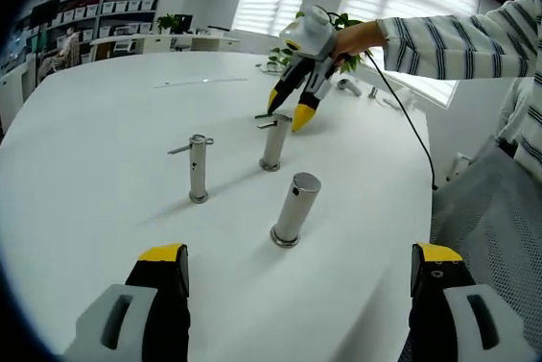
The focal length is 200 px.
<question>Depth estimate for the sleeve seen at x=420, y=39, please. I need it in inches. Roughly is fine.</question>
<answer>About 9 in.</answer>
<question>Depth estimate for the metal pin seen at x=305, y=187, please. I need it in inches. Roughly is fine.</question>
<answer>About 5 in.</answer>
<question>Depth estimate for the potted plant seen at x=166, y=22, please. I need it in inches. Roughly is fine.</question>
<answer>About 81 in.</answer>
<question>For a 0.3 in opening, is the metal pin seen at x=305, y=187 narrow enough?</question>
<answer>No</answer>
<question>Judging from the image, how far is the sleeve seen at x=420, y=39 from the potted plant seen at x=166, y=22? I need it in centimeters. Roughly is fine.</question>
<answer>Around 337 cm, point to point.</answer>
